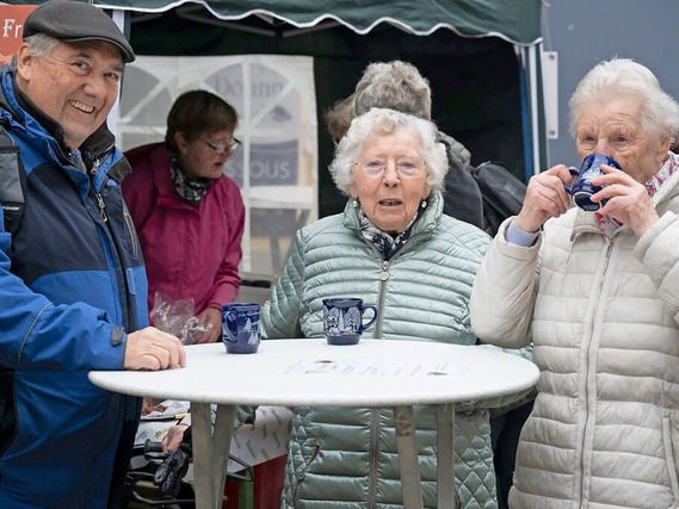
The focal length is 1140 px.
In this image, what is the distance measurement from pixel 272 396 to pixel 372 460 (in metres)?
0.88

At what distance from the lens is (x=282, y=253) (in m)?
7.94

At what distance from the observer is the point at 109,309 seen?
253 cm

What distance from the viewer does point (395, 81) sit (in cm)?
378

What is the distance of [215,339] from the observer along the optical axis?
4.79 metres

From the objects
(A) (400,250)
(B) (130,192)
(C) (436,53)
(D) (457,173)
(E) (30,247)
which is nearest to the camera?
(E) (30,247)

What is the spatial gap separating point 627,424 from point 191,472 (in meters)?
1.48

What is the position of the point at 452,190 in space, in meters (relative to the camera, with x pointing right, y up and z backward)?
(0.38, 0.22, -3.80)

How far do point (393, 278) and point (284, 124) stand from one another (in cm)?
515

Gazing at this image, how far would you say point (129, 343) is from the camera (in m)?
2.32

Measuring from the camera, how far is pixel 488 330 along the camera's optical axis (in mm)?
2715

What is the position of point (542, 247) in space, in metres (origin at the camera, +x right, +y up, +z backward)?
(0.49, 0.02, -2.74)

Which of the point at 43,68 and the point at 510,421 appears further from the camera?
the point at 510,421

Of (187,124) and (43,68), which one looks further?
(187,124)

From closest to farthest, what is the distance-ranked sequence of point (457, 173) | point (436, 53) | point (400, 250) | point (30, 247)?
1. point (30, 247)
2. point (400, 250)
3. point (457, 173)
4. point (436, 53)

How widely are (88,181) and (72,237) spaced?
18 cm

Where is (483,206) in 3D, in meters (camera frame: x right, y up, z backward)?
(0.53, 0.17, -4.16)

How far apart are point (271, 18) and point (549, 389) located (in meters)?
3.28

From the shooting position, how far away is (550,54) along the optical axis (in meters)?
5.36

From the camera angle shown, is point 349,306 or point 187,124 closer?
point 349,306

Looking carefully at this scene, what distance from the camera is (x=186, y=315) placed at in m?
4.60

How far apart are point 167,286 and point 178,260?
0.12 meters

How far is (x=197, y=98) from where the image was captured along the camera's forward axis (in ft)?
16.4
